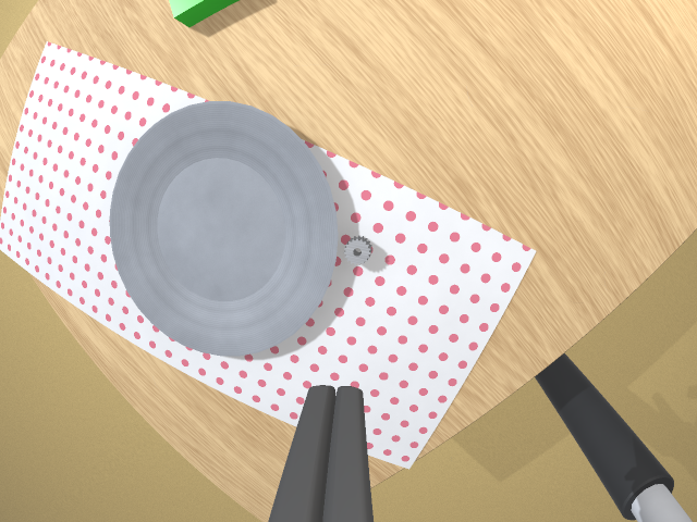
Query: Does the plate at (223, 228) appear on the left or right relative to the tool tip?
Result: Left.
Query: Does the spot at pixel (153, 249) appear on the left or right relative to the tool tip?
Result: Left.
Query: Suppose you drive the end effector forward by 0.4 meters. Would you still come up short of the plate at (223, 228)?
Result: No.
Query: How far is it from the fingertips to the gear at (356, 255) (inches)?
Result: 9.9 inches.
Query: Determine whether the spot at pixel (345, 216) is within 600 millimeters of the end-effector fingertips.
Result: Yes.
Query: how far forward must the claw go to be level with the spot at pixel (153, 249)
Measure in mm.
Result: 243 millimeters.
